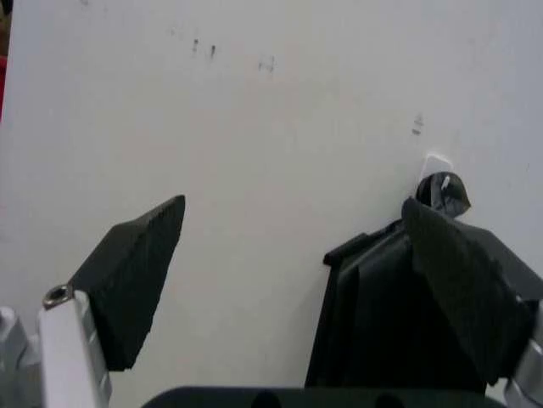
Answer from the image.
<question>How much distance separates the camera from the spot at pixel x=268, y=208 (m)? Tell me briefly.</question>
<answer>About 0.496 m from the camera.</answer>
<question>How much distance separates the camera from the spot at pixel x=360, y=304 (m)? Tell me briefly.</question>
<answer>About 0.442 m from the camera.</answer>
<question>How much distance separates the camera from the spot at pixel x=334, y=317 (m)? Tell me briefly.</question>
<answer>About 0.452 m from the camera.</answer>
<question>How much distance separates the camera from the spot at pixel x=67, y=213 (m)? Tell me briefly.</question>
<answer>About 0.489 m from the camera.</answer>
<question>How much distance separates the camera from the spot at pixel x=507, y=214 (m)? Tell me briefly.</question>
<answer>About 0.501 m from the camera.</answer>
